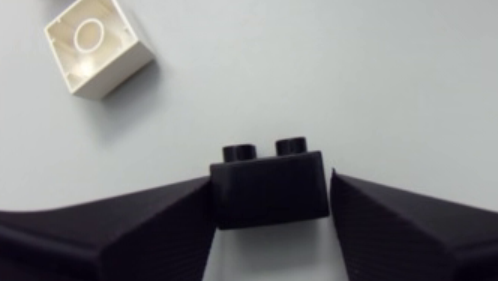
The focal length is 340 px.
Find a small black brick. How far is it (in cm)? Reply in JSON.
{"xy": [269, 181], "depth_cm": 10.0}
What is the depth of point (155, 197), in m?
0.074
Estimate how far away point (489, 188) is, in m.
0.120
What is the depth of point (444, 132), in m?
0.124
